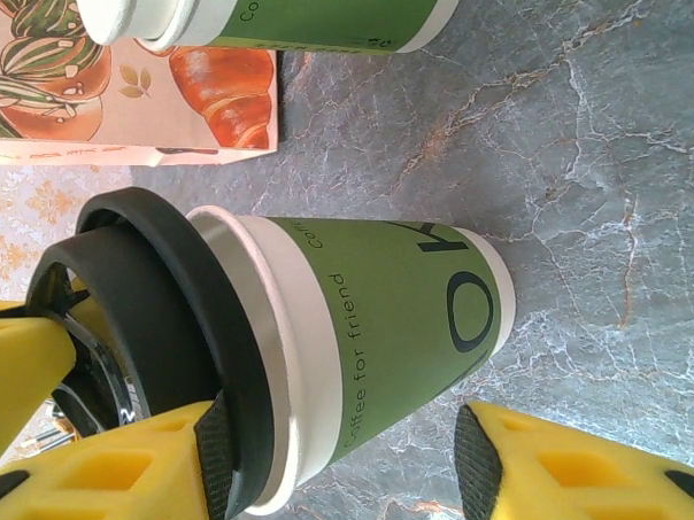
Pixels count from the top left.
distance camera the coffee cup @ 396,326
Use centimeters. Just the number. 11.9
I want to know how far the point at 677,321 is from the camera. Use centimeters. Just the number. 13.4
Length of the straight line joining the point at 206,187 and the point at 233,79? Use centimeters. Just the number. 16.1
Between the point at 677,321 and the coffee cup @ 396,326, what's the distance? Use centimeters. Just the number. 8.7
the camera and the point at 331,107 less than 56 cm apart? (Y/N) Y
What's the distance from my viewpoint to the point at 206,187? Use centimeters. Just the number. 40.7
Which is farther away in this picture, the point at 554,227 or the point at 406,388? point at 554,227
